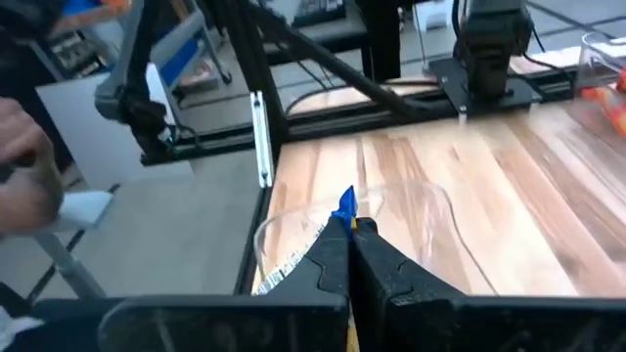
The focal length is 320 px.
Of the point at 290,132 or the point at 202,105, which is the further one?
the point at 202,105

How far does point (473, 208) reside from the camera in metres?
0.38

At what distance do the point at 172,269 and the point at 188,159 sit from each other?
3.437 feet

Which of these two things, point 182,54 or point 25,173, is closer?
point 25,173

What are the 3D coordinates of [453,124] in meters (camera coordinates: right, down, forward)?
(0.229, -0.089, 0.515)

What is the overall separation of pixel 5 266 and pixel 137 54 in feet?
6.34

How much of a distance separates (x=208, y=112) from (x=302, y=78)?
1.92 m

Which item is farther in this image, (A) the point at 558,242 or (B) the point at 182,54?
(B) the point at 182,54

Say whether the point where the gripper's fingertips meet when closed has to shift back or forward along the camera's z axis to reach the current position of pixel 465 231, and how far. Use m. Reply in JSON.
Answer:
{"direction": "forward", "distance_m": 0.250}

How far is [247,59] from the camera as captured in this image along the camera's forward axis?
1.639 feet

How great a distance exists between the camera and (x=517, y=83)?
0.52 m

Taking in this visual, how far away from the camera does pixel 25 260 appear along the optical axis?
1.70 metres

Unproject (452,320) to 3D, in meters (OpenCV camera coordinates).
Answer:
(0.016, 0.016, 0.036)

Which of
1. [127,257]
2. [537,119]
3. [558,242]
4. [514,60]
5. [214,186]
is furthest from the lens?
[214,186]

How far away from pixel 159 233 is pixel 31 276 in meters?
0.66

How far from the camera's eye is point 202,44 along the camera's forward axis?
9.411 ft

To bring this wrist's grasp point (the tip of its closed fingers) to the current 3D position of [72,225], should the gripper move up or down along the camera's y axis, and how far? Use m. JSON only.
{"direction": "down", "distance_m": 0.069}

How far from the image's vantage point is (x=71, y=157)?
2.26m

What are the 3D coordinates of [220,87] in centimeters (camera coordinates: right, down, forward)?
(-83.9, -82.7, 284.9)

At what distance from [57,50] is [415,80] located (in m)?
2.45

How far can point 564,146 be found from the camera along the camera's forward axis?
1.388 feet

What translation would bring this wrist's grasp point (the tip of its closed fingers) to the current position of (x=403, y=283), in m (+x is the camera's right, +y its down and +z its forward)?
(0.007, 0.002, -0.047)

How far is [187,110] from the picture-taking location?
2650 mm

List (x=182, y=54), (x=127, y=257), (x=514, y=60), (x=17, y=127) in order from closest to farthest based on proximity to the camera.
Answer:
(x=17, y=127), (x=514, y=60), (x=127, y=257), (x=182, y=54)

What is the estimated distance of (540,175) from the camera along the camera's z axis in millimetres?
395

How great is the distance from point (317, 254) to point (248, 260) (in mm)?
347

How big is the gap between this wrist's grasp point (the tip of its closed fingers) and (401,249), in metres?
0.27
